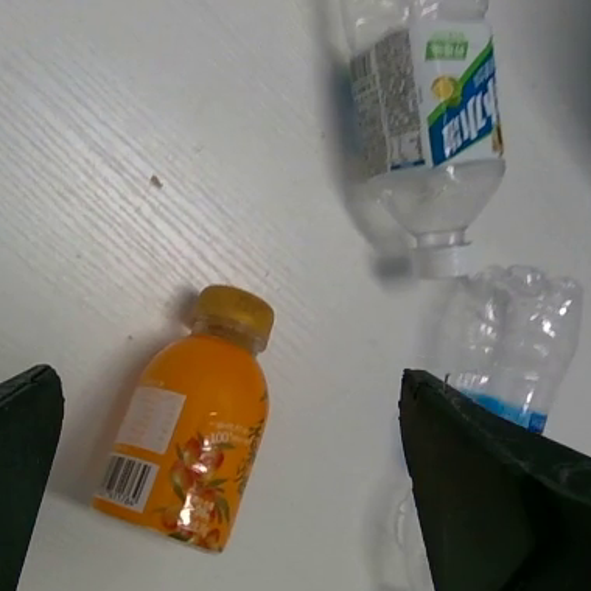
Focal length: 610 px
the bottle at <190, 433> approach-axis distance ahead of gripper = 0.040m
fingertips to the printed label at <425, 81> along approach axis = 0.194m
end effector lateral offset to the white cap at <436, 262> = right 0.105m
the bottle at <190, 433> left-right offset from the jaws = left 0.019m
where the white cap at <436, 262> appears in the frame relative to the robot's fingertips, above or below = above
